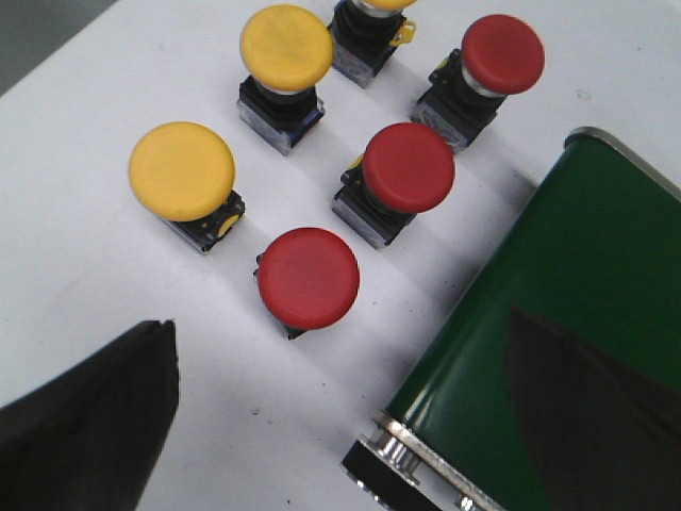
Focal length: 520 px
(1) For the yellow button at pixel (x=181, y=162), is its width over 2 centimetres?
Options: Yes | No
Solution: Yes
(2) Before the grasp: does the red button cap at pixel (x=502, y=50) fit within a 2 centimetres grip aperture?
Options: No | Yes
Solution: No
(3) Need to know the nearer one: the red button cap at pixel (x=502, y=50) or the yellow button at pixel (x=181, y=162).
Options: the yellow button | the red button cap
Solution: the yellow button
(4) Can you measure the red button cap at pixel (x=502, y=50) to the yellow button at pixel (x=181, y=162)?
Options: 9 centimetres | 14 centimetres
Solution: 14 centimetres
